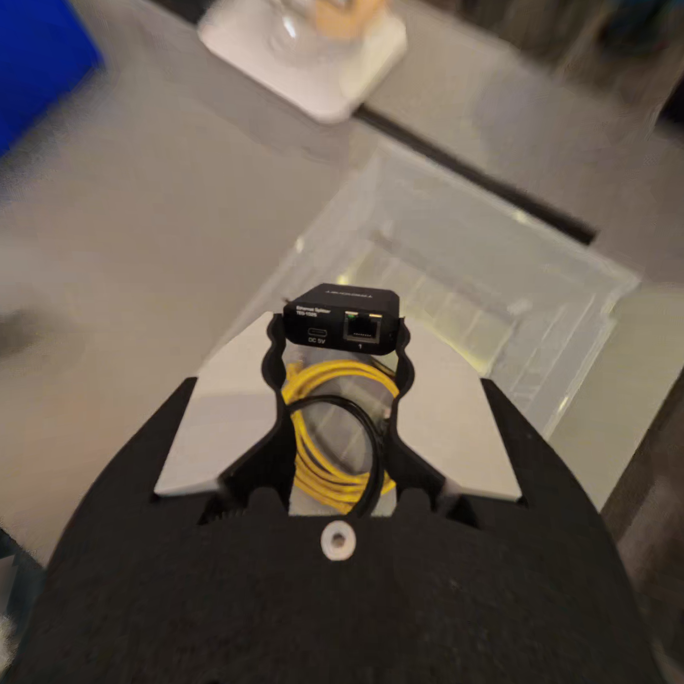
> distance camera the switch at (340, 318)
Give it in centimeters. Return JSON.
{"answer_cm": 12.8}
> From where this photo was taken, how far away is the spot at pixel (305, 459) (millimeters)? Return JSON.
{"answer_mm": 273}
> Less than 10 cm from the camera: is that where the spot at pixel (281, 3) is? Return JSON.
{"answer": false}
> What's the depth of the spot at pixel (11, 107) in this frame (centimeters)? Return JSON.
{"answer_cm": 33.2}
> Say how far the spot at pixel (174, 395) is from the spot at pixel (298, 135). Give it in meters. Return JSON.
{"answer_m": 0.369}
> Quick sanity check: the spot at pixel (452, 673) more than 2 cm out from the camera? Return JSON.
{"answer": true}
